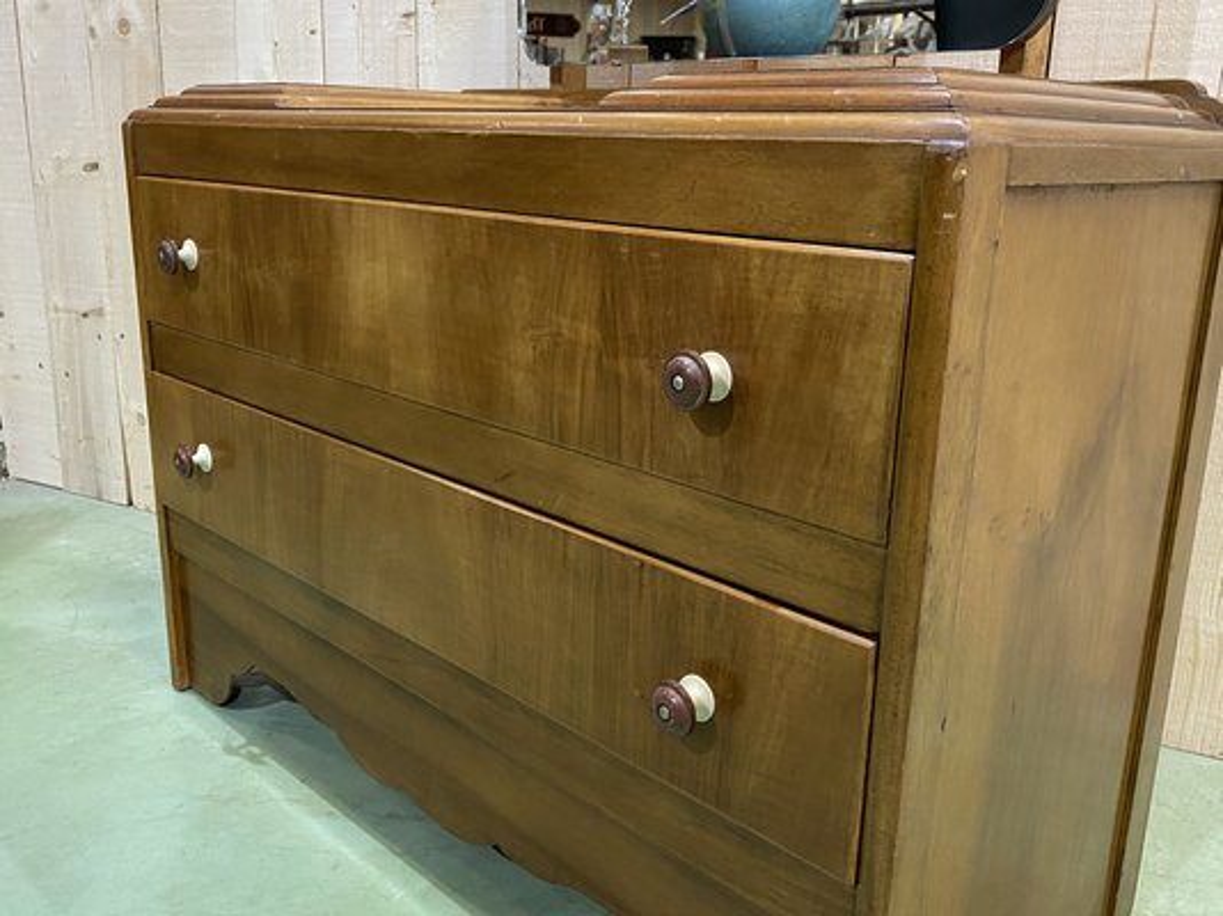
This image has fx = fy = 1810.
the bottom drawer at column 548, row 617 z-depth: 1.79m
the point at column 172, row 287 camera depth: 2.35m
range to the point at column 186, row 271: 2.30m
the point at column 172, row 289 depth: 2.36m
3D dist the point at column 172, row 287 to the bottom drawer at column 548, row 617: 0.85m
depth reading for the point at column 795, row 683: 1.58m
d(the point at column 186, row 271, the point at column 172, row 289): 0.07m
